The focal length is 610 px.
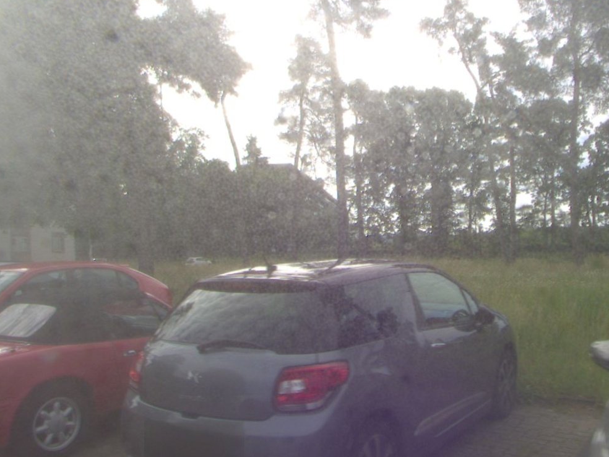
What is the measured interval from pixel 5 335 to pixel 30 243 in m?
66.7

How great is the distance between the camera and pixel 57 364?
4.76 meters

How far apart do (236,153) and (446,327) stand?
137ft

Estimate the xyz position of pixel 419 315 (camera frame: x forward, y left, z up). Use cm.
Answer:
(403, -78, -57)

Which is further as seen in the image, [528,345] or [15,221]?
[15,221]

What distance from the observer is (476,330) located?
471cm

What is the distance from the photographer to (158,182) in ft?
56.7

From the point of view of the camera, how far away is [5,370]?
14.8 feet

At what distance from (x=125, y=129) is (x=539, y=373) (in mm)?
16223

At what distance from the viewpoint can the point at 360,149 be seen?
54361mm

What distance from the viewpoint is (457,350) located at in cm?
425

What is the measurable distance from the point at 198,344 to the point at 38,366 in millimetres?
1891

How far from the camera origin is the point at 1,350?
4.70 meters

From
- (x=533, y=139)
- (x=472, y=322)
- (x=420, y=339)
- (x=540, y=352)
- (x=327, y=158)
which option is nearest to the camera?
(x=420, y=339)

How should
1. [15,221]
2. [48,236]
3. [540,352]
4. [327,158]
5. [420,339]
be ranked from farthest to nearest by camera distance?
[48,236], [327,158], [15,221], [540,352], [420,339]

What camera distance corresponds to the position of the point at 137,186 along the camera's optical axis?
18.4 meters

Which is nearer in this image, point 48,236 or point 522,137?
point 522,137

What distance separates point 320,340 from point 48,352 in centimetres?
259

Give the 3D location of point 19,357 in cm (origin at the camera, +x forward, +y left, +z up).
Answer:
(462, 208, -92)

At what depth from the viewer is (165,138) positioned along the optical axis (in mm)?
17117

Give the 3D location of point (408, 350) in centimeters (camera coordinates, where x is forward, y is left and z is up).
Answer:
(378, -66, -74)

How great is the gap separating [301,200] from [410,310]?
56.0 meters

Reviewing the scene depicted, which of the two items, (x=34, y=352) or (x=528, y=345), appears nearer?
(x=34, y=352)
